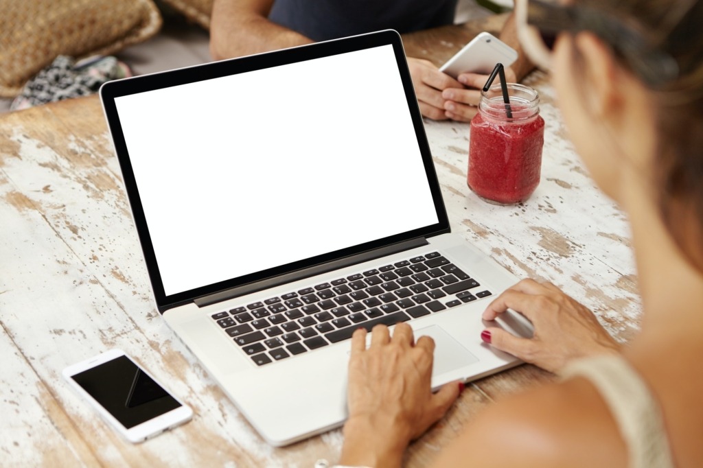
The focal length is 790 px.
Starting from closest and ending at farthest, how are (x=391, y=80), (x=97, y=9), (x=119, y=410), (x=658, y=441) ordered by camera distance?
1. (x=658, y=441)
2. (x=119, y=410)
3. (x=391, y=80)
4. (x=97, y=9)

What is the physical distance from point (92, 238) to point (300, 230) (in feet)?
1.02

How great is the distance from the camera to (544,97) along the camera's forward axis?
147cm

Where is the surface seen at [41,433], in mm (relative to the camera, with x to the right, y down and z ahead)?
(-289, 186, 738)

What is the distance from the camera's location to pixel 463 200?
1153 mm

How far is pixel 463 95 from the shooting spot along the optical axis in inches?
52.0

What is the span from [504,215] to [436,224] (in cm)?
15

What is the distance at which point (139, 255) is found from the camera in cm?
102

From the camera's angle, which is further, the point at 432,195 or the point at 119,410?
the point at 432,195

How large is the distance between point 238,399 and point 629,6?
492mm

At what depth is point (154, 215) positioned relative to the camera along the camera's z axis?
2.87 ft

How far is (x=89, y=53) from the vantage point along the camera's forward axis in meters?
2.21

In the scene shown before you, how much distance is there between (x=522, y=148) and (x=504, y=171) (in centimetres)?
4

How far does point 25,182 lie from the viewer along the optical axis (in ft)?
3.86

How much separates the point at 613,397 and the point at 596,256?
59 centimetres

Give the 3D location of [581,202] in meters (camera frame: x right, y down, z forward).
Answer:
(0.34, -0.05, 1.16)

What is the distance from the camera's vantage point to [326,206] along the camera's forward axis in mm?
958

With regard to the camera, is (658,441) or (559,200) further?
(559,200)

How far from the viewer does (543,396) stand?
1.62ft

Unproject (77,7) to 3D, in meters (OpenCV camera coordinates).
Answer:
(-0.74, -0.61, 2.15)

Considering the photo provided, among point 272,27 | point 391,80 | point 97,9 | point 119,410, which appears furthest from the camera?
point 97,9

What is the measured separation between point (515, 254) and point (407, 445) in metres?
0.40
